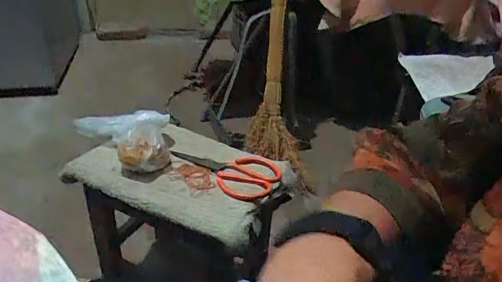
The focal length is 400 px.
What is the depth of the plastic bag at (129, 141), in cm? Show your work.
Opposite edges: (76, 131), (170, 119)
True size ≈ 16.1 cm
Size in the image = √((170 - 76)² + (131 - 119)²) = 95 px
Depth = focal length · true size / size in the image = 400 · 16.1 / 95 = 67.8 cm
